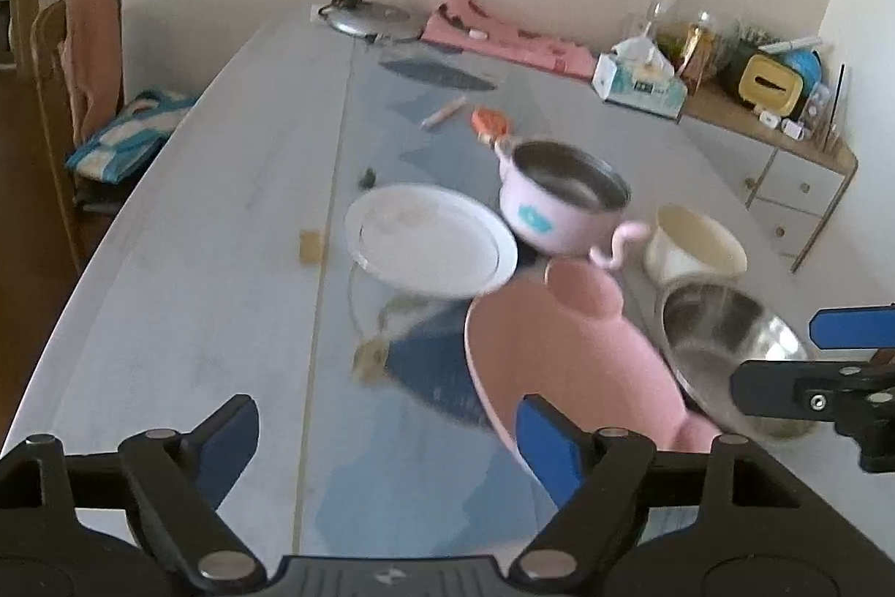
**Question:** What distance separates the white plate from the camera?
A: 100.0 cm
B: 198.2 cm
C: 50.4 cm
**Answer:** C

**Question:** How wide is the white plate, so I know how far to open the claw?
A: 15.8 cm
B: 4.9 cm
C: 28.5 cm
D: 8.8 cm
**Answer:** A

**Question:** What's the distance from my viewpoint to the tissue box?
A: 173.9 cm
B: 88.0 cm
C: 123.7 cm
D: 62.6 cm
**Answer:** B

